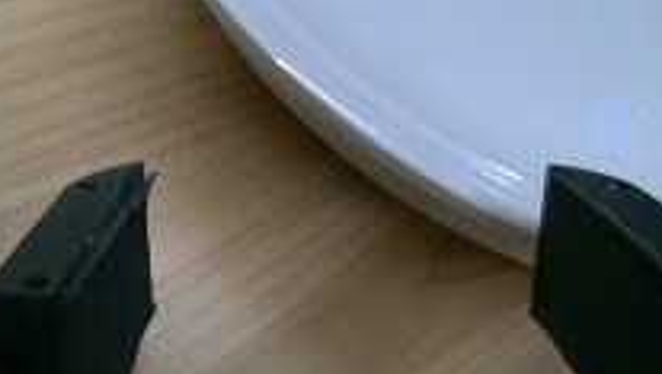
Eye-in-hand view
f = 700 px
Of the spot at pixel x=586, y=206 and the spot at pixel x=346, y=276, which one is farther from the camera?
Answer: spot at pixel x=346, y=276
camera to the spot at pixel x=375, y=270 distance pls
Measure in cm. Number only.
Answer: 13.6
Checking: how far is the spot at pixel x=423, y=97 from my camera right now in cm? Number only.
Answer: 15.5
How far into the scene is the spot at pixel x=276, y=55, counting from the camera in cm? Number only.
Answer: 11.8
